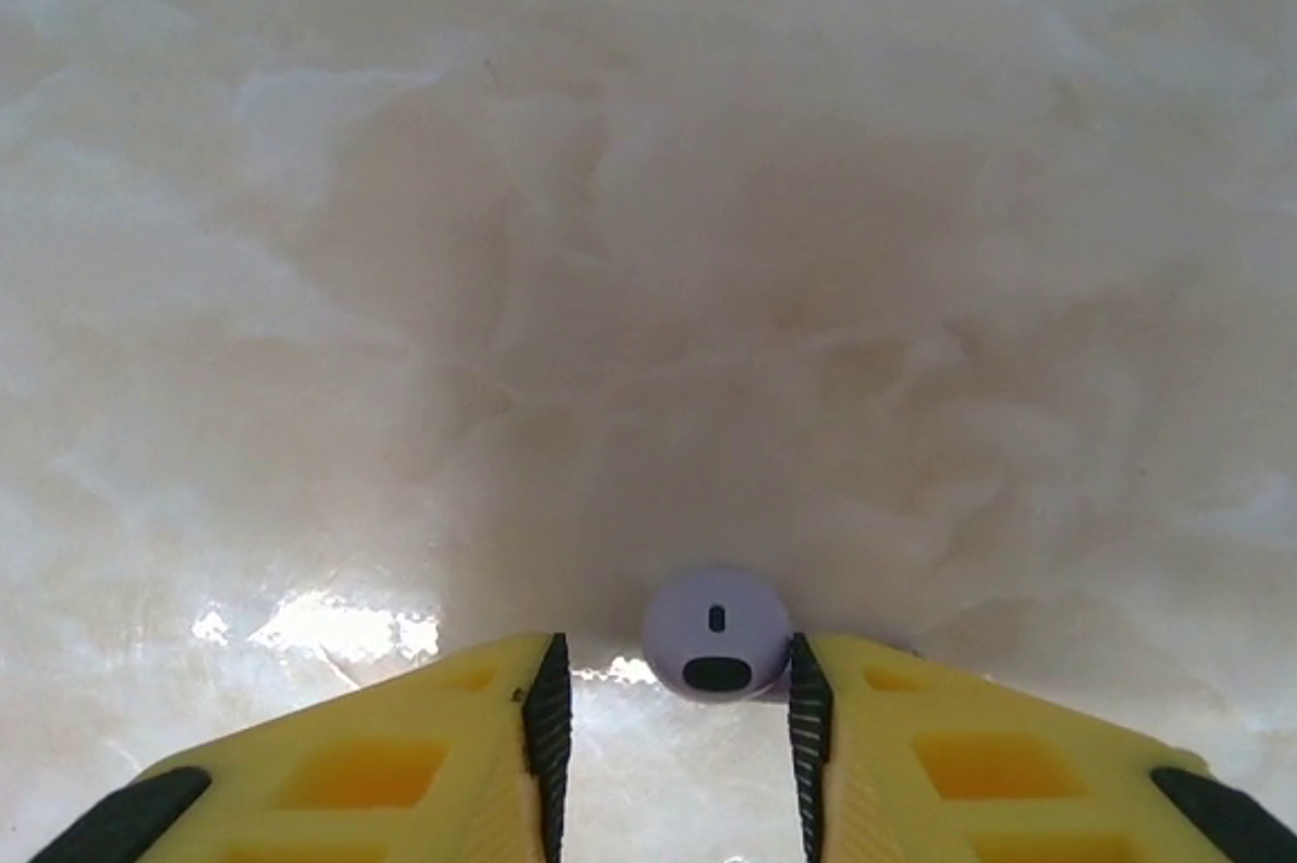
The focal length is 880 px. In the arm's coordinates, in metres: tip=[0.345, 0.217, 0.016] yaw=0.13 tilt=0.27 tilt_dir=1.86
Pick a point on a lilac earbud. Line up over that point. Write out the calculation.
Lilac earbud: pixel (714, 627)
Going straight down, the gripper lands at: (684, 662)
Gap right in the picture ≈ 0.003 m
Gap up in the picture ≈ 0.004 m
Picture right, in the arm's axes = (cos(yaw), sin(yaw)) = (cos(0.13), sin(0.13)) = (0.992, 0.130)
Picture up, in the arm's axes = (-sin(yaw), cos(yaw)) = (-0.130, 0.992)
Move = gap right · picture right + gap up · picture up = 0.003 · (0.992, 0.130) + 0.004 · (-0.130, 0.992) = (0.002, 0.004) m
New position = tip + move = (0.345, 0.217) + (0.002, 0.004) = (0.347, 0.221) m
Length of the move = √(0.002² + 0.004²) = 0.004 m
Already lined up (within 0.02 m)? 0.004 < 0.02, so yes
